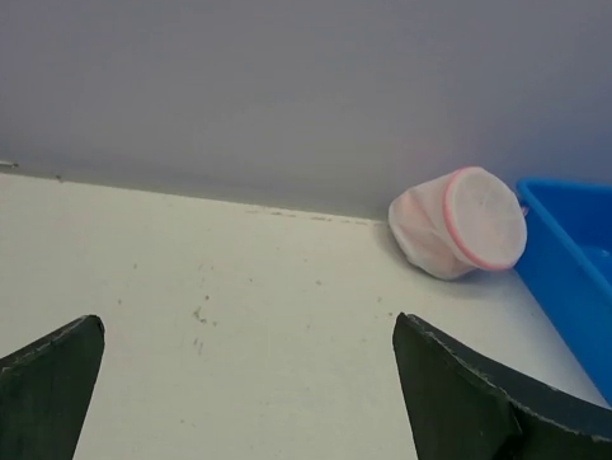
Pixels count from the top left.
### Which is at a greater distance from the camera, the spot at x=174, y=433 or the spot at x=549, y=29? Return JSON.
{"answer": "spot at x=549, y=29"}

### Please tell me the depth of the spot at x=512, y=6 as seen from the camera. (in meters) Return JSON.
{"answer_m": 0.673}

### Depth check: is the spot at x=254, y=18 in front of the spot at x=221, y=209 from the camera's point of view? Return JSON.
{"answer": true}

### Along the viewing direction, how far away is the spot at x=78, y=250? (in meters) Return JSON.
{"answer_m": 0.625}

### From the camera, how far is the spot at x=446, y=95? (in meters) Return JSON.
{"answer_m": 0.746}

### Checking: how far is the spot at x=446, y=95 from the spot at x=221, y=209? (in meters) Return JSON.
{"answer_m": 0.378}

